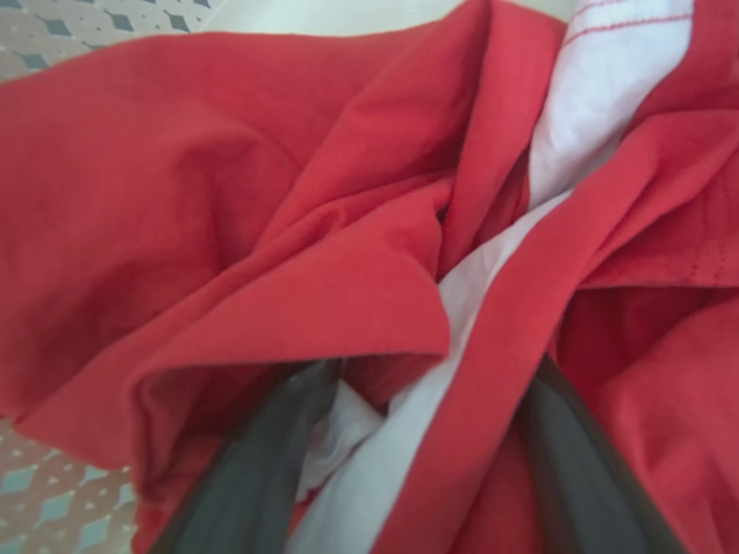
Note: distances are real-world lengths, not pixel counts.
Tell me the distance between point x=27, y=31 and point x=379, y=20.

12.3 cm

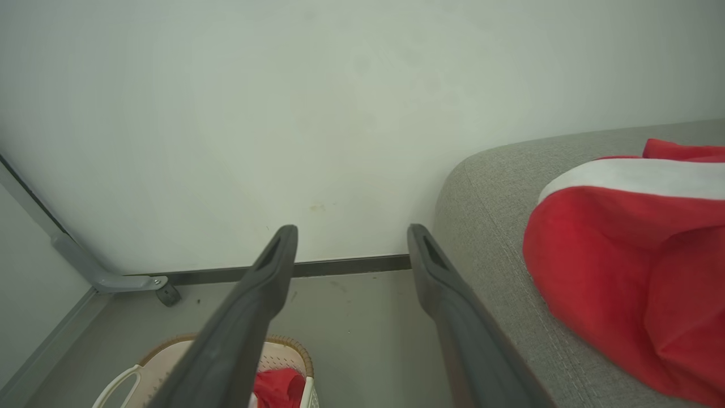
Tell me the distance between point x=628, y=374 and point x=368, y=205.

45.8 cm

